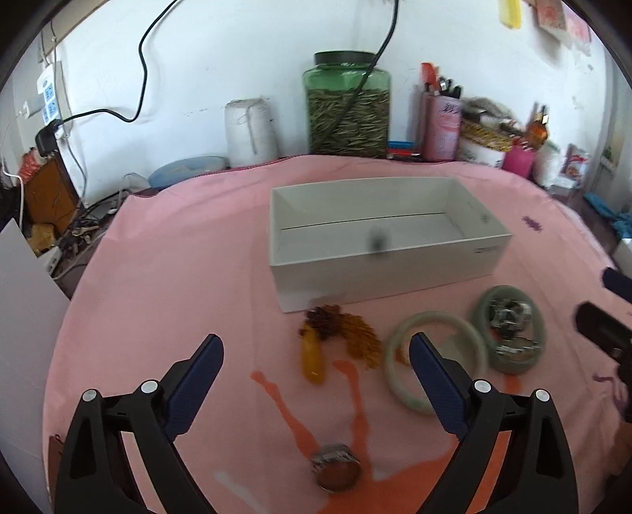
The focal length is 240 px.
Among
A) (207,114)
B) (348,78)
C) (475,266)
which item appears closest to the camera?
(475,266)

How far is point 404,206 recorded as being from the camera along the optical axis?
0.747ft

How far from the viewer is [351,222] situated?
23.2cm

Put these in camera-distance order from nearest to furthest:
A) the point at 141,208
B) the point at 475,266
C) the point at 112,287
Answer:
the point at 475,266
the point at 112,287
the point at 141,208

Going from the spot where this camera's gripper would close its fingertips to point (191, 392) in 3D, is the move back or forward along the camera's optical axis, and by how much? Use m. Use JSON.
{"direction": "back", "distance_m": 0.058}

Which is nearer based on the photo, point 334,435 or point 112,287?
point 334,435

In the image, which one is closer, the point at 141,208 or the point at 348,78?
the point at 348,78

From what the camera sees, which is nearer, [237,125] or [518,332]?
[518,332]

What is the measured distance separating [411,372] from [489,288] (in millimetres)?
106

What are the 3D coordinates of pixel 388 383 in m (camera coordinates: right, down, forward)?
(0.042, 0.068, 0.128)

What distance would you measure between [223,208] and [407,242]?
202 mm

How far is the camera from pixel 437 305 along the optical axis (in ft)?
0.534

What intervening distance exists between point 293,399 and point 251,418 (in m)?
0.028

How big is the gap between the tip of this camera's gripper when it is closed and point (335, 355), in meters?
0.026

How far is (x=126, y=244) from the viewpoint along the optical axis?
9.13 inches

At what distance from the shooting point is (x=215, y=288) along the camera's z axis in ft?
0.613

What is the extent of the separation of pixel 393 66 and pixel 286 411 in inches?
17.72

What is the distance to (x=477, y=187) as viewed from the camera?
11.28 inches

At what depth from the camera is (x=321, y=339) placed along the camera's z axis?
14.9cm

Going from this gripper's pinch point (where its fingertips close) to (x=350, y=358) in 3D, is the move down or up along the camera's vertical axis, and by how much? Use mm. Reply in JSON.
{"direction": "down", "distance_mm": 20}

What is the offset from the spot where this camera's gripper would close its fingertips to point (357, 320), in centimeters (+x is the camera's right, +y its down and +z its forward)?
(2.6, -0.3, 1.9)

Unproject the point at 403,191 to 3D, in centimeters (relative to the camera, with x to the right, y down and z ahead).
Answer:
(8.3, -7.5, 21.5)

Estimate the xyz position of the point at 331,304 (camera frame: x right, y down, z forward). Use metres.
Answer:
(0.010, 0.025, 0.168)

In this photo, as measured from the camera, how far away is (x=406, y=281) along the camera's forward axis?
163 millimetres

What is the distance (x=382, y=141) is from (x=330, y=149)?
73 millimetres

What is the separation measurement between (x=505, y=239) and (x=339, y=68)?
0.876ft

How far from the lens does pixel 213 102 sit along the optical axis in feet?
0.963
